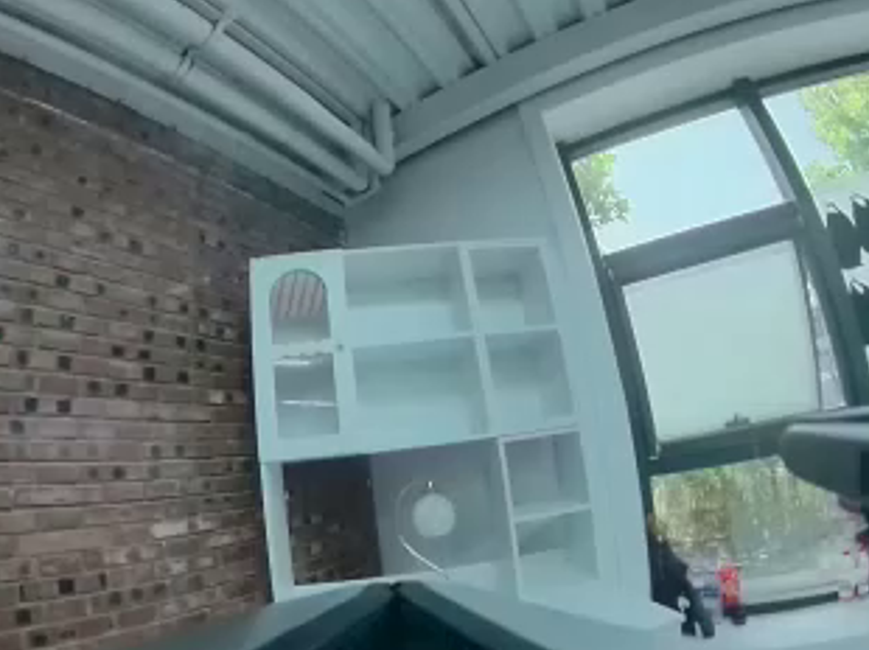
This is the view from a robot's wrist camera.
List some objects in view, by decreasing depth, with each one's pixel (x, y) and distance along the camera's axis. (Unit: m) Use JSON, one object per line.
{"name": "white shelf unit", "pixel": [441, 365], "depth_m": 1.471}
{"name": "round white object", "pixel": [433, 514], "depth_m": 1.207}

